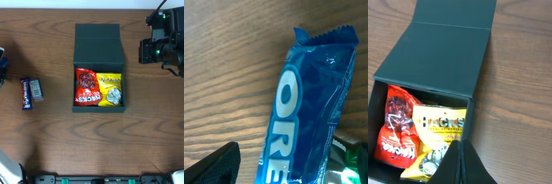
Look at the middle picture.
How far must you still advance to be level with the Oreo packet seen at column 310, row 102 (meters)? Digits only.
0.015

